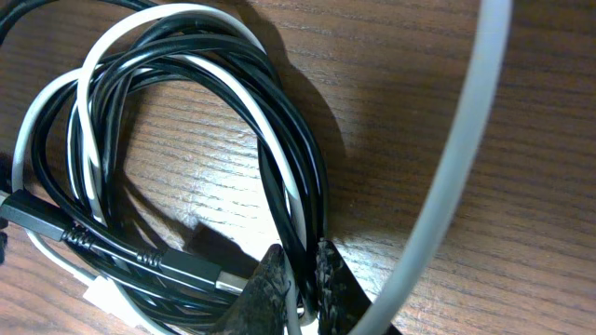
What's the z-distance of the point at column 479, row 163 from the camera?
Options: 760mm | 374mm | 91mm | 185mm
91mm

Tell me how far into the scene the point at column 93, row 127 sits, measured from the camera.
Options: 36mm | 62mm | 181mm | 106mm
106mm

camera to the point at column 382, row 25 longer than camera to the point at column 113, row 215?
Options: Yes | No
No

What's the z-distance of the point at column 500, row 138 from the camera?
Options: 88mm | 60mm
88mm

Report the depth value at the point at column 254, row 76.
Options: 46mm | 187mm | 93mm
93mm

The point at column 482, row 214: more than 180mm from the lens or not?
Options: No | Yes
No

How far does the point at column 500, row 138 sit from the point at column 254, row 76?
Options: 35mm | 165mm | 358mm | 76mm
76mm

